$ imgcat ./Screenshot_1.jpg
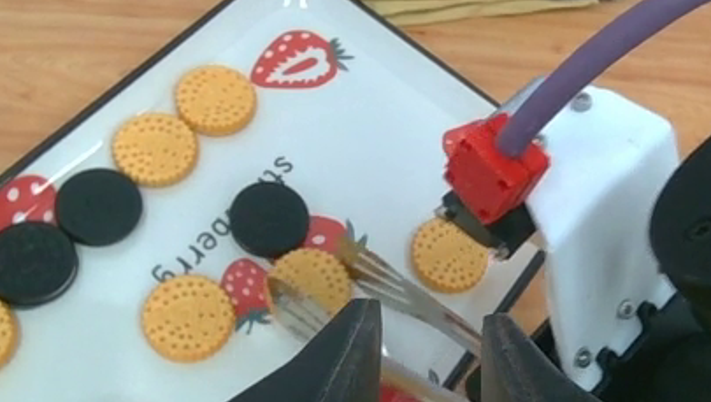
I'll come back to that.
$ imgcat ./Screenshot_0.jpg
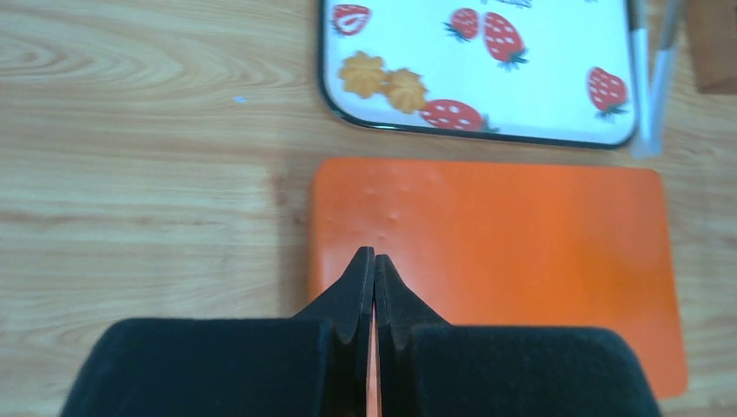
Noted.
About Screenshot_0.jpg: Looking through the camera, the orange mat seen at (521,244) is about two hundred ninety-one millimetres away.
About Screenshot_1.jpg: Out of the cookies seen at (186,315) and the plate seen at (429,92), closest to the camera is the cookies.
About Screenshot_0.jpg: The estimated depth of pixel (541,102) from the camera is three hundred ninety-four millimetres.
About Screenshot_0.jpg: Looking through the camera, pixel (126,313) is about two hundred seventy-one millimetres away.
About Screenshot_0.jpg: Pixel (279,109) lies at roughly three hundred twenty millimetres from the camera.
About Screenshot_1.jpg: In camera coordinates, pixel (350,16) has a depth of five hundred twenty-five millimetres.
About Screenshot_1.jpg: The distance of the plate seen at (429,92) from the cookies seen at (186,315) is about two hundred nineteen millimetres.
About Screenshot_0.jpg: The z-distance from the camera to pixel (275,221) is three hundred eight millimetres.
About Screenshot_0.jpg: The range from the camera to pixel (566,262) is two hundred ninety-nine millimetres.
